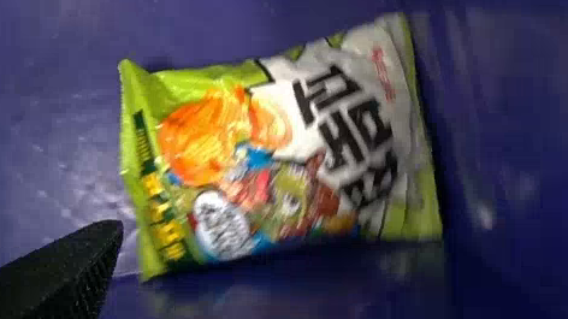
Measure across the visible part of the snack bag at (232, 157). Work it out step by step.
True size ~ 22.8 cm
Edges: (123, 176), (423, 125)
Apparent size = sqrt((423 - 123)**2 + (176 - 125)**2) = 304 px
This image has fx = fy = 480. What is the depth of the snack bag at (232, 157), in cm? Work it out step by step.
Depth = focal length * true size / apparent size = 480 * 22.8 / 304 = 36.0 cm
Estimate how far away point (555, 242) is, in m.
0.220
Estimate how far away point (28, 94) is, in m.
0.400
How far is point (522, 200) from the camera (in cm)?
24.4
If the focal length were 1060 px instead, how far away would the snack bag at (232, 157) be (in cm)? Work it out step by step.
Depth = focal length * true size / apparent size = 1060 * 22.8 / 304 = 79.5 cm
